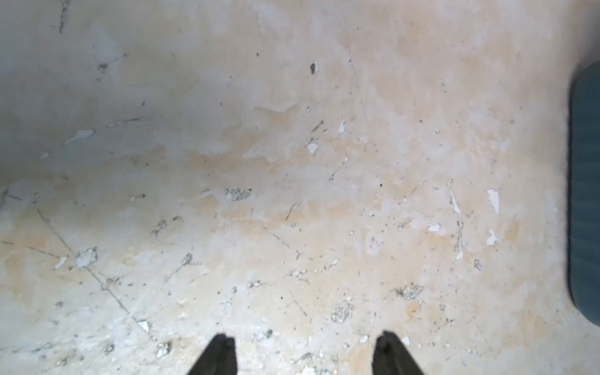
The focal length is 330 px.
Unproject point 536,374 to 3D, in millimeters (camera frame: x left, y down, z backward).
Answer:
(-200, 146, -284)

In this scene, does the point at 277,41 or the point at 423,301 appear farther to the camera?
the point at 423,301

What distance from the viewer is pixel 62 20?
156mm

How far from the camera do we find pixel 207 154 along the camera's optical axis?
0.599 feet

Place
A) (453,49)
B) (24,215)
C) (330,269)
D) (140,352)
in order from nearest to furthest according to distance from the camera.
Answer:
(24,215), (140,352), (330,269), (453,49)

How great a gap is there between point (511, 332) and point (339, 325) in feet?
0.522

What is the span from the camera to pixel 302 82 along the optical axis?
199 mm

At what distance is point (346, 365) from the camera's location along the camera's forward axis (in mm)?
219

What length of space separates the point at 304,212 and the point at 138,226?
0.090 metres

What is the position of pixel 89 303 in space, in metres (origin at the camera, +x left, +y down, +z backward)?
(0.100, 0.051, -0.168)

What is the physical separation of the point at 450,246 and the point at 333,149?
0.379 ft

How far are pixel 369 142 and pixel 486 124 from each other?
108 mm

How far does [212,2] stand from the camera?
7.01 inches

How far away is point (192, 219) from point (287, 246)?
0.056m

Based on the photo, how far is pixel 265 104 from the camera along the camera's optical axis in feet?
0.629

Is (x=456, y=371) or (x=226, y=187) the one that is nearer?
(x=226, y=187)

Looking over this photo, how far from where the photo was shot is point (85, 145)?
0.535 ft

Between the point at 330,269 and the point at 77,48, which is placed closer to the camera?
the point at 77,48

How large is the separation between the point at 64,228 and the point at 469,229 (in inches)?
10.09

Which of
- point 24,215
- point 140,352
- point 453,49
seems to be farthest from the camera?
point 453,49

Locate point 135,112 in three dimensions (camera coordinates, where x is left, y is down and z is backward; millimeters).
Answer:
(83, -36, -169)

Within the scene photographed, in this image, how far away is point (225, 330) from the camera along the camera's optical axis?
0.191m

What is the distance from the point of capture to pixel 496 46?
0.830ft
